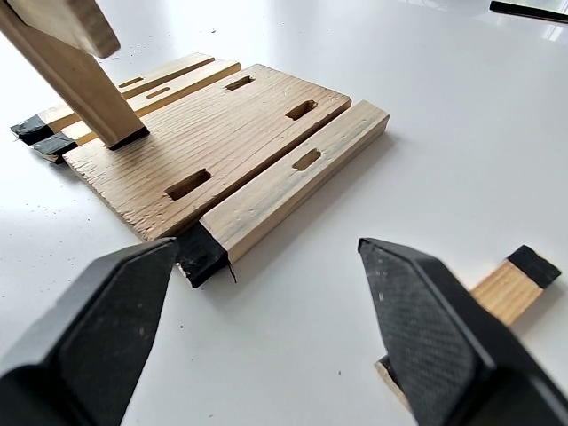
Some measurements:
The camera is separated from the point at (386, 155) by 0.216 meters.
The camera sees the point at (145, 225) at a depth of 0.155 meters.
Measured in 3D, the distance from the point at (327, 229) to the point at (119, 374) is 0.135 meters.
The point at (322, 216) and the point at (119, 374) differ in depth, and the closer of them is the point at (119, 374).
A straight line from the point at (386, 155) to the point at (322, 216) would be 0.084 meters long.
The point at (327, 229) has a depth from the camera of 0.175 meters.
